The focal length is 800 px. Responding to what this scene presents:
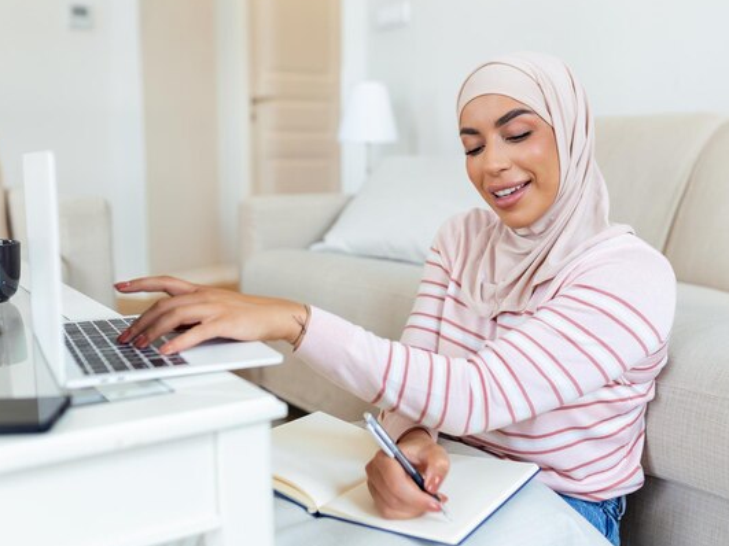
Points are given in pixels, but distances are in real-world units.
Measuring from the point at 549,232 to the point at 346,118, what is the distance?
213 cm

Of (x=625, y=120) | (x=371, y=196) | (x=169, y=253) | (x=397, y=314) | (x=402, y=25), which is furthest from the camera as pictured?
(x=169, y=253)

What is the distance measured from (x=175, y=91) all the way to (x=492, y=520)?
387cm

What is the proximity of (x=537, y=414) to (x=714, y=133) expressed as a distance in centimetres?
124

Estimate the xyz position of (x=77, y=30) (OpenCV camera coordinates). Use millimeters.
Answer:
(-1281, -1081, 3552)

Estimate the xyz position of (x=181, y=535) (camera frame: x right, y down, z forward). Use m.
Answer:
(-0.12, 0.18, 0.54)

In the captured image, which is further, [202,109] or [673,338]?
[202,109]

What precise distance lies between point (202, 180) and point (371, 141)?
5.90 ft

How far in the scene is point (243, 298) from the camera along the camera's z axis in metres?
0.73

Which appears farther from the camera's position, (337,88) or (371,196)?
(337,88)

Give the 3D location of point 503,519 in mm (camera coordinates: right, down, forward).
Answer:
(135, 239, 778)

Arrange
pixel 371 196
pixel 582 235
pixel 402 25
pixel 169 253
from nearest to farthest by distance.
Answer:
1. pixel 582 235
2. pixel 371 196
3. pixel 402 25
4. pixel 169 253

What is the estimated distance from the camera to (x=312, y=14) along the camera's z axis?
182 inches

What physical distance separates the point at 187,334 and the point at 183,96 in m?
3.89

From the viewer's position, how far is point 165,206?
4.29 m

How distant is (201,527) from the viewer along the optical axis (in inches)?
21.5

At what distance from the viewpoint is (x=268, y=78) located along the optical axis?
4.38 meters

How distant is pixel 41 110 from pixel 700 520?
10.7 ft

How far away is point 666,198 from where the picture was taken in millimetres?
1803

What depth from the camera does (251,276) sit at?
7.47ft

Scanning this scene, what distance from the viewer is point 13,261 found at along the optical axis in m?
0.98

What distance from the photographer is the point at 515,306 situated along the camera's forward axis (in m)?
0.98

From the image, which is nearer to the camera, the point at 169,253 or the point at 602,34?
the point at 602,34
